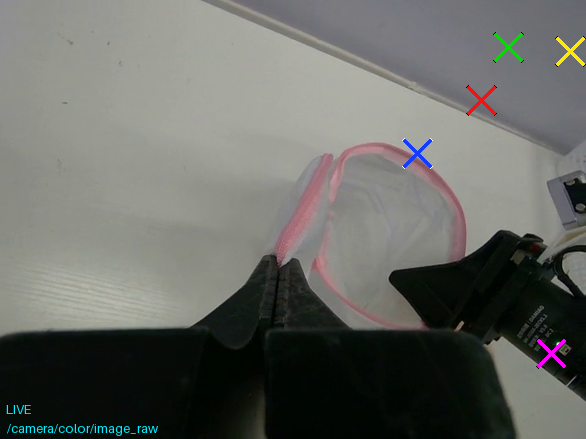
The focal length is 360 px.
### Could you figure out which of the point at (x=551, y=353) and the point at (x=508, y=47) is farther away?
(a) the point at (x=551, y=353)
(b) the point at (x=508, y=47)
b

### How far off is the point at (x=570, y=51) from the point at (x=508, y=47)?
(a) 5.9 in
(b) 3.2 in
b

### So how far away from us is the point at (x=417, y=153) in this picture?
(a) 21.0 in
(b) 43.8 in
a

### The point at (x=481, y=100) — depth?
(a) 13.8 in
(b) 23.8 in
b

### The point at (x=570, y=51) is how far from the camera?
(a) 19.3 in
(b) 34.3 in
a

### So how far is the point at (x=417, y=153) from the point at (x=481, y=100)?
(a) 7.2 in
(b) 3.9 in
a

